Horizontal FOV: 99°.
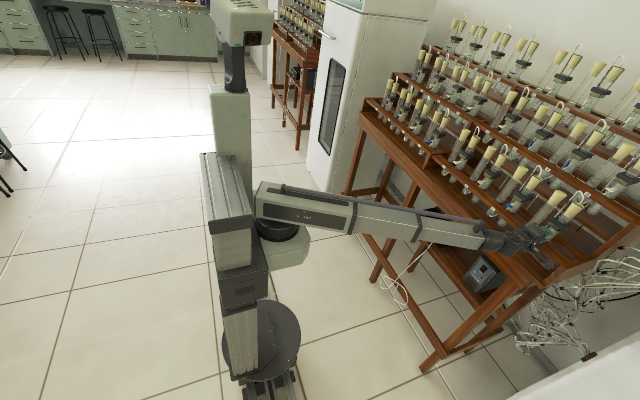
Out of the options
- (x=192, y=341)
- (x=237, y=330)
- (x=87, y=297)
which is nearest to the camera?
(x=237, y=330)

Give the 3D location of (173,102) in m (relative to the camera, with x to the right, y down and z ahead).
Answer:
(-2.167, -1.442, 4.086)

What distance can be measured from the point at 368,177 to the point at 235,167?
2.150 m

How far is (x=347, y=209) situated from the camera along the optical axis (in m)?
0.881

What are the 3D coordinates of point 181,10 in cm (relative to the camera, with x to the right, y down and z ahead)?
(-248.1, -339.4, 494.8)

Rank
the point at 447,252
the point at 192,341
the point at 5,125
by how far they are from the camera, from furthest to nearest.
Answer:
1. the point at 5,125
2. the point at 192,341
3. the point at 447,252

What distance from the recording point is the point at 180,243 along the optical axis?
87.52 inches

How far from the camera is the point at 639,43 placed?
1279mm

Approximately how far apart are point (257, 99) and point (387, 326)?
398.7cm

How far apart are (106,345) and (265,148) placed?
2.458 metres

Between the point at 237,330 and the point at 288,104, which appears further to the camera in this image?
the point at 288,104

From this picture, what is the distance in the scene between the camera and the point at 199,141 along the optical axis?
11.124 feet

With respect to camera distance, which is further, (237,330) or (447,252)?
(447,252)

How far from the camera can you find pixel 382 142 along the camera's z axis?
1.756m

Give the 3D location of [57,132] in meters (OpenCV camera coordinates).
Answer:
(-2.968, -0.763, 3.124)

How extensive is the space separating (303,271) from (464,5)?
234.6cm

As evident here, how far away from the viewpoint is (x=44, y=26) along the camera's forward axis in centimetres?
457.1

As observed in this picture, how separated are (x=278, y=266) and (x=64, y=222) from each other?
90.48 inches

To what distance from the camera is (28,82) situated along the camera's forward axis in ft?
12.887

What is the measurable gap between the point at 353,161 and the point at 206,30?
16.084ft

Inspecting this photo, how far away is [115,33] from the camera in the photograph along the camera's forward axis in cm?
531.2

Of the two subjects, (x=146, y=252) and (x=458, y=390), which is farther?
(x=146, y=252)

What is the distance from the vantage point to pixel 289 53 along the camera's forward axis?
3183mm
